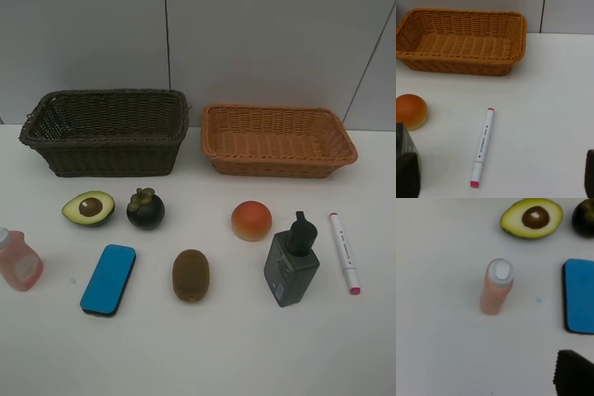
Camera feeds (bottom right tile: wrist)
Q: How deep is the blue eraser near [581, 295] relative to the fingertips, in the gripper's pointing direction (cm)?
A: Approximately 24.2cm.
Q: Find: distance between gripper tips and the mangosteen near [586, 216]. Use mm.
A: I estimate 350mm.
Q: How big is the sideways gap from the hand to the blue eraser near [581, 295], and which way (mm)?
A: For the blue eraser near [581, 295]: 167mm to the right.
